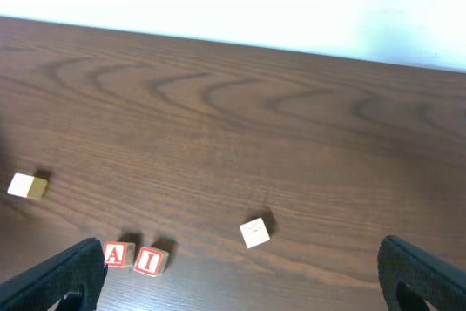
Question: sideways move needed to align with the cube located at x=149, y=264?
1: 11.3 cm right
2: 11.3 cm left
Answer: 2

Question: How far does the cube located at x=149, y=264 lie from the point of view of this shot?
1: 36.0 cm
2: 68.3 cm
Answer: 1

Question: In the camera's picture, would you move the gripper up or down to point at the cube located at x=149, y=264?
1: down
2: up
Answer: 1

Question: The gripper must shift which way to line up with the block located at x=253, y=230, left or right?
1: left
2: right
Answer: 2

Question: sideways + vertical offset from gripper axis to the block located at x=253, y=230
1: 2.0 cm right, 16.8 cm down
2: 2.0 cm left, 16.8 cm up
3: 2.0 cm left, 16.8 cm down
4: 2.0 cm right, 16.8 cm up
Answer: 1

